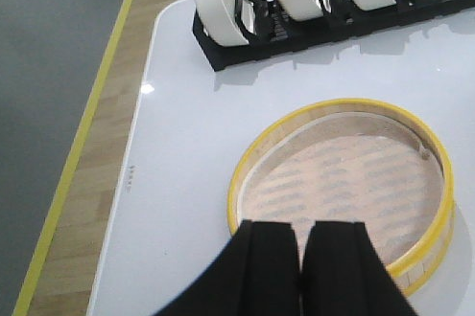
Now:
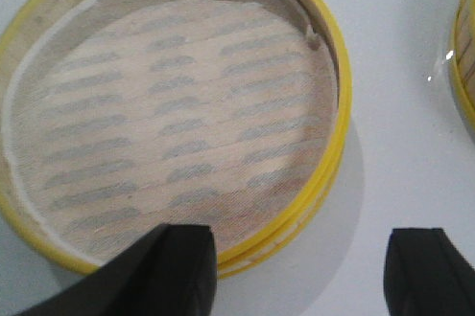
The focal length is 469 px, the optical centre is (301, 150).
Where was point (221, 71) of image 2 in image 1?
[364, 176]
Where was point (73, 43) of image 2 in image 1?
[274, 165]
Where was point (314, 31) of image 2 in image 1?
[424, 147]
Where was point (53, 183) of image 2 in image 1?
hidden
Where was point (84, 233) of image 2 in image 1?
hidden
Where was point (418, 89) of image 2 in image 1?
out of view
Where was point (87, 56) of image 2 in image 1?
[282, 172]
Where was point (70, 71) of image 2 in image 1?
[272, 181]
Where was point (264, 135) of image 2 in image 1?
[395, 213]
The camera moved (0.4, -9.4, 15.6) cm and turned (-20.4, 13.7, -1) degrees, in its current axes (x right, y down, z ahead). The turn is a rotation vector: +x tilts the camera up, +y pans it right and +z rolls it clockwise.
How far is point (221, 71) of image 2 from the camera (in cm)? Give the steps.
In image 1: (364, 176)
Lens distortion: small
Without the rotation = (364, 176) rotated by (20.4, -13.7, 1) degrees = (251, 4)
Shift in y = 4 - 71 = -67 px
Pixels from centre = 4 - 150 = -146 px
Depth = (focal length * move down - pixels from centre * move ahead) / shift = (469 * (-9.4) - (-146) * 15.6) / (-67) = (-4408.6 - (-2277.6)) / (-67) = -2131 / (-67) = 31.8 cm
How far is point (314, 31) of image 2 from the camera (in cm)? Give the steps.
In image 1: (424, 147)
Lens distortion: small
Without the rotation = (424, 147) rotated by (20.4, -13.7, 1) degrees = (314, -24)
Shift in y = -24 - 31 = -55 px
Pixels from centre = -24 - 150 = -174 px
Depth = (focal length * move down - pixels from centre * move ahead) / shift = (469 * (-9.4) - (-174) * 15.6) / (-55) = (-4408.6 - (-2714.4)) / (-55) = -1694.2 / (-55) = 30.8 cm
